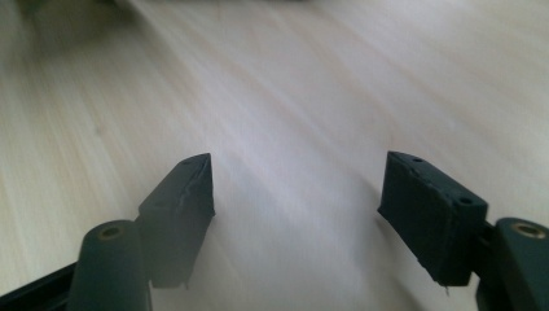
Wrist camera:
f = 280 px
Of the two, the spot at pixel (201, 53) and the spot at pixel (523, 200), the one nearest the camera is the spot at pixel (523, 200).
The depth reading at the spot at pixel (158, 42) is 158 millimeters.
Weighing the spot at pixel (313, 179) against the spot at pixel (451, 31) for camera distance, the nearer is the spot at pixel (313, 179).
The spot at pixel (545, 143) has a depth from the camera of 118 millimeters.
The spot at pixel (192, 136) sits 125 millimeters from the camera.
